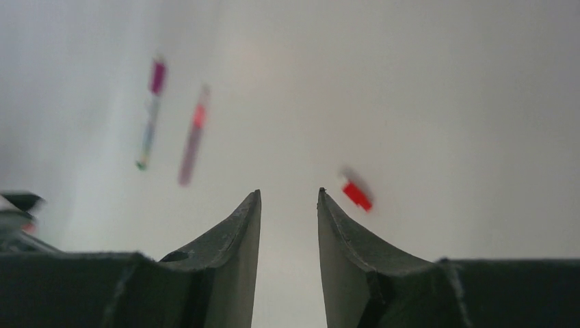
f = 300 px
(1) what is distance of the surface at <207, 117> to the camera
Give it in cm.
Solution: 36.0 centimeters
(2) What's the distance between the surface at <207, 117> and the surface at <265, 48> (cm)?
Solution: 10.8 centimeters
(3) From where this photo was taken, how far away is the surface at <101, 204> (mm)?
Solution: 419 millimeters
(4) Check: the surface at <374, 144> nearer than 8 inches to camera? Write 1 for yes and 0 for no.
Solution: 0
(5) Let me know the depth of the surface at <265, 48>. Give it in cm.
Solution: 33.5 centimeters
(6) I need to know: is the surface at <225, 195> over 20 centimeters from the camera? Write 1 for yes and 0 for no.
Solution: 1
